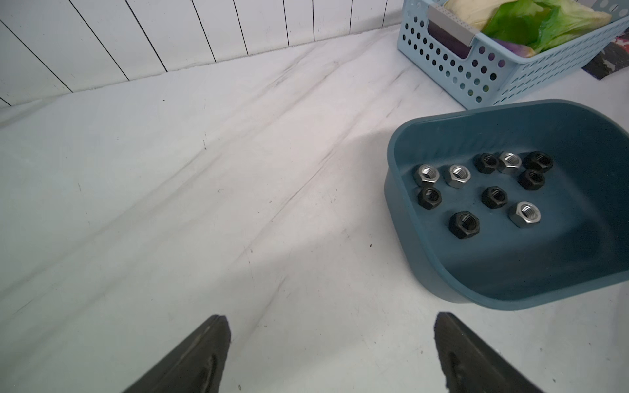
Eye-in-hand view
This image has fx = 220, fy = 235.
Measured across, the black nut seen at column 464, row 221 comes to 28 mm.
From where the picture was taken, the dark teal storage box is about 210 mm away.
